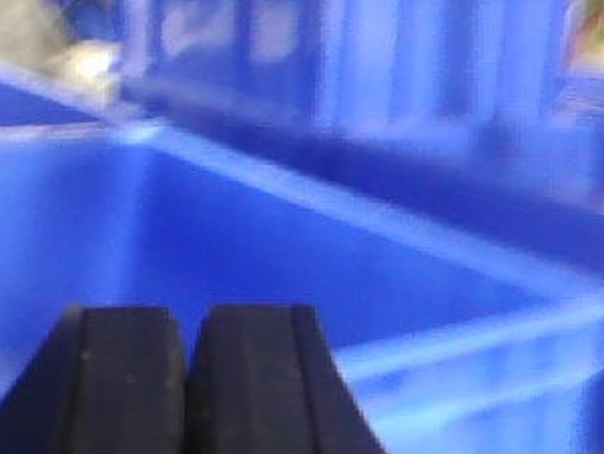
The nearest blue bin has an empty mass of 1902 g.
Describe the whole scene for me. A blurry wrist-camera view looks over blue plastic bins, with two dark gripper fingers at the bottom edge. The nearest bin has smooth inner walls and a lighter blue rim, and a ribbed blue surface stands behind it. Something pale and indistinct sits in the upper left background.
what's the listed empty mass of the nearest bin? The nearest blue bin's empty mass is listed as 1902 g.
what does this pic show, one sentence A blurry close-up of blue plastic bins with a dark two-fingered gripper in the foreground.
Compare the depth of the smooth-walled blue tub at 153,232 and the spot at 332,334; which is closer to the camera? the spot at 332,334
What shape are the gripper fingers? Blocky, with flat tops and angled sides
